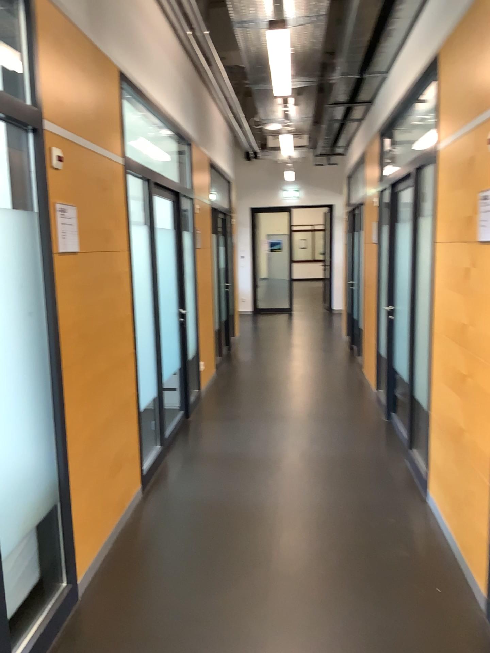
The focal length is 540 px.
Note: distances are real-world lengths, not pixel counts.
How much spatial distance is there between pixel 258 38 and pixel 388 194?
174 centimetres

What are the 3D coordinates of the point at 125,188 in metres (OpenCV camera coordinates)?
(-0.71, -0.78, 3.24)

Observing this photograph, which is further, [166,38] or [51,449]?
[166,38]

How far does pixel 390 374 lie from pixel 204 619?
3108 mm

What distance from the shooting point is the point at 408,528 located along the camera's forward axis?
9.77 feet

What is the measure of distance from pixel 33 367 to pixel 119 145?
1.55m

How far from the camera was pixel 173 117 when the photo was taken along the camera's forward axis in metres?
4.47

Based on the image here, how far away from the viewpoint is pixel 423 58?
3605mm

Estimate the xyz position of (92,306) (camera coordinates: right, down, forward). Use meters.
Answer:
(-0.75, -0.07, 2.68)

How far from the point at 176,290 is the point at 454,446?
105 inches

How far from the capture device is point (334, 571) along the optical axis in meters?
2.62

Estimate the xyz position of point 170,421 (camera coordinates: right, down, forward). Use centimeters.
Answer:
(-59, 82, 438)

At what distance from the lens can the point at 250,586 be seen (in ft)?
8.27

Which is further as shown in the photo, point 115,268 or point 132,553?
point 115,268

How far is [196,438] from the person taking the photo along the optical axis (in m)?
4.49

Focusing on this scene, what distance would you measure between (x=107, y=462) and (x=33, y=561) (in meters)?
0.76

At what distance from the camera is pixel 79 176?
254cm

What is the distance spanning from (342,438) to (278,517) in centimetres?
136

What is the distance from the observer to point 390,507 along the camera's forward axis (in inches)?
127

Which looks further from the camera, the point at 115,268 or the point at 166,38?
the point at 166,38

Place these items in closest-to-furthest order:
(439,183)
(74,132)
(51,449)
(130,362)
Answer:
1. (51,449)
2. (74,132)
3. (439,183)
4. (130,362)

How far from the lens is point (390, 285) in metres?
4.83

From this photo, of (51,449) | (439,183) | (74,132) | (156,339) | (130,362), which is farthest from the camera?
(156,339)
